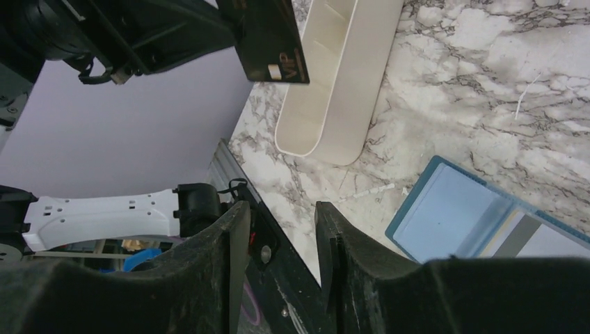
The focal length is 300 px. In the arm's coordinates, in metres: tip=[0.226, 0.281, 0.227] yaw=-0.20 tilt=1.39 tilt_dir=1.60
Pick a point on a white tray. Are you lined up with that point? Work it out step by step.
White tray: at (335, 30)
Going straight down, the gripper lands at: (466, 243)
Gap right in the picture ≈ -0.105 m
Gap up in the picture ≈ 0.325 m
Picture right, in the arm's axes = (cos(yaw), sin(yaw)) = (cos(-0.20), sin(-0.20)) = (0.980, -0.199)
Picture up, in the arm's axes = (-sin(yaw), cos(yaw)) = (0.199, 0.980)
Move = gap right * picture right + gap up * picture up = -0.105 * (0.980, -0.199) + 0.325 * (0.199, 0.980) = (-0.038, 0.339) m
New position = tip + move = (0.226, 0.281) + (-0.038, 0.339) = (0.188, 0.620) m
Distance to move = sqrt((-0.038)^2 + 0.339^2) = 0.341 m
Lined up (within 0.02 m)? 0.341 >= 0.02, so no
